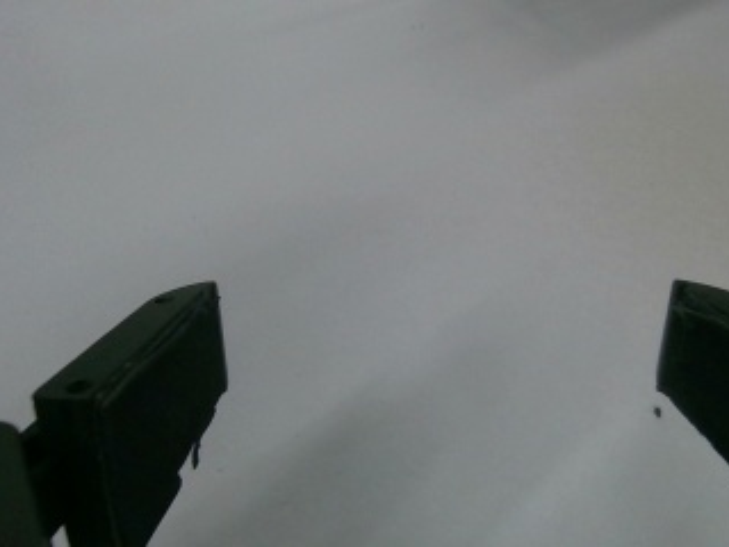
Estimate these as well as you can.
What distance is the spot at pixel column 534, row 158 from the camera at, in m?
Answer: The spot at pixel column 534, row 158 sits about 0.217 m away.
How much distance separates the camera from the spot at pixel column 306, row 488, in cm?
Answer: I'd estimate 13.1 cm.
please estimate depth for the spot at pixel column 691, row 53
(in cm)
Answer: The spot at pixel column 691, row 53 sits about 28.3 cm away.
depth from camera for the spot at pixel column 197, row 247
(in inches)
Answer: It's roughly 7.1 in from the lens.
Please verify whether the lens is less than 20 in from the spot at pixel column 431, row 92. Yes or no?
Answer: Yes.
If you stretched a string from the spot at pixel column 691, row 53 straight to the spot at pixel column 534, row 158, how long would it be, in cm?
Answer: Around 15.8 cm.
